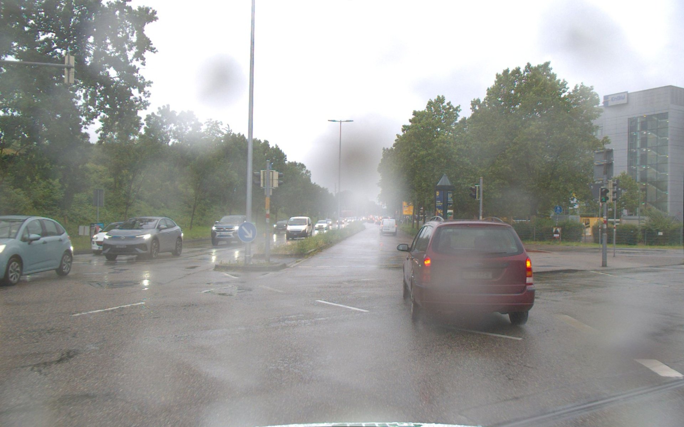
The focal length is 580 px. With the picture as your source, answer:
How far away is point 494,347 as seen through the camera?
7.15 meters

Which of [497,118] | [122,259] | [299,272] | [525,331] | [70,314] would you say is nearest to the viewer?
[525,331]

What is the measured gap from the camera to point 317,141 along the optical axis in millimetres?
17581

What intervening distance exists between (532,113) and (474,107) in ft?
23.0

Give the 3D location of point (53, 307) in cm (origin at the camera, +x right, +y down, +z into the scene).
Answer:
(-483, 153, 945)

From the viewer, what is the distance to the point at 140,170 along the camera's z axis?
4285 centimetres

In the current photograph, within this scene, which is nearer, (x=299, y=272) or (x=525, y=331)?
(x=525, y=331)

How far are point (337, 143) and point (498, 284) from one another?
36.1ft

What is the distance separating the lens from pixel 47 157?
2716 centimetres

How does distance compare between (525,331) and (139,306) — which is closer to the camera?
(525,331)

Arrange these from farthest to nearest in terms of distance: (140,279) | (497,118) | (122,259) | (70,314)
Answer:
(497,118) → (122,259) → (140,279) → (70,314)

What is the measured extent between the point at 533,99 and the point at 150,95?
32848 mm

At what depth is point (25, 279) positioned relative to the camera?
42.8ft

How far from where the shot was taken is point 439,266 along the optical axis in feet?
24.0

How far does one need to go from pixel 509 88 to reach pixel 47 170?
40091 mm

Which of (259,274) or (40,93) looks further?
(40,93)

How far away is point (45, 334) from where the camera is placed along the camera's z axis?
738 centimetres

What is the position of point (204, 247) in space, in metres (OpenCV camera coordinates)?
(-4.26, 1.07, 17.17)

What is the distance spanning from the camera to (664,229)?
41.0m

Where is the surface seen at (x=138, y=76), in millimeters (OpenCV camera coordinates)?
(-12998, -7914, 35722)

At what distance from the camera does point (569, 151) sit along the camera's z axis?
5113 cm

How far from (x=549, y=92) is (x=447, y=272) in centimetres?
4837

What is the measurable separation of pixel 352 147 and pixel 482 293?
1084 cm
